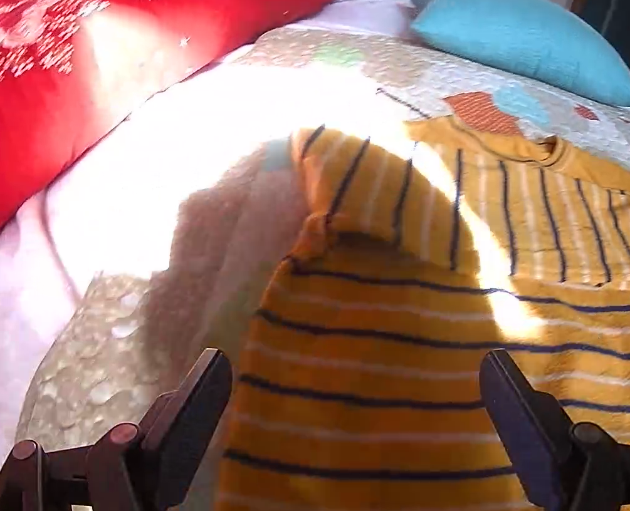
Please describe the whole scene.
A striped garment in mustard yellow lies partly folded over on a pale, patterned bed cover, with a red cushion at the left and a turquoise one at the top right. Bright sunlight falls across the fabric, and two black gripper fingers reach in from the bottom.
camera to the quilt located at <580, 113> distance pls
44.5 centimetres.
What is the distance between the camera and point <93, 228>?
27.6 centimetres.
Of the red pillow located at <47, 81> and the sweater located at <423, 426>, which sits deeper in the scene?
The red pillow.
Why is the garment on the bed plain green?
It isn't; it's mustard yellow with stripes.
Along the viewing direction, how far away is the spot located at <530, 44>?
46.8 centimetres.
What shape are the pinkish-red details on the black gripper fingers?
They are small and round.
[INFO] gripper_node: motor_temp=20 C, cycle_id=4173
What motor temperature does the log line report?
20 C
